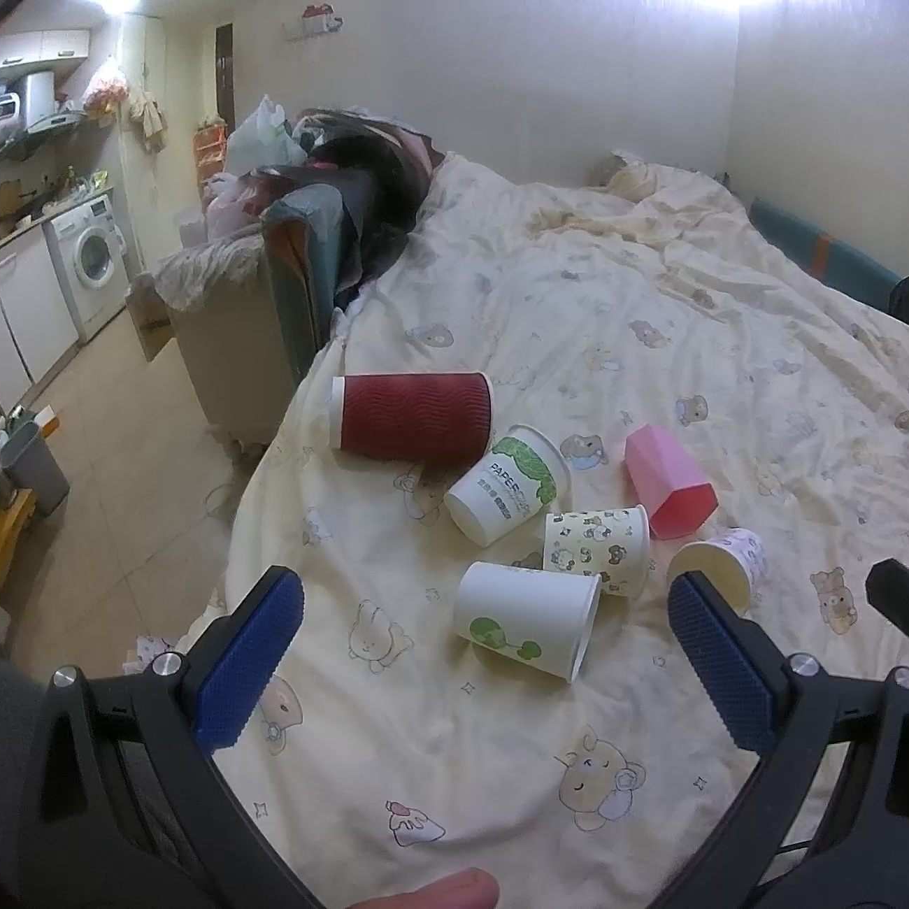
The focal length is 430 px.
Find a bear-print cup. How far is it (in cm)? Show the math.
Pixel: (597, 549)
Edges: (542, 552), (649, 552)
Size in the image = 649 - 542 = 107 px
Physical size ~ 7.1 cm
Depth = focal length * physical size / size in the image = 430 * 7.1 / 107 = 28.5 cm
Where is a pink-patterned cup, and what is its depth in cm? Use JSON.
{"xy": [720, 563], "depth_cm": 26.6}
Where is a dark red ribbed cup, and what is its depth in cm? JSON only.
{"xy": [411, 417], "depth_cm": 32.8}
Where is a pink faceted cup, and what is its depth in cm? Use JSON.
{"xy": [669, 482], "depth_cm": 32.1}
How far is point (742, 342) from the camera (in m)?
0.586
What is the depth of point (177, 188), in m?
2.136
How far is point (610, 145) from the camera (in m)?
1.330
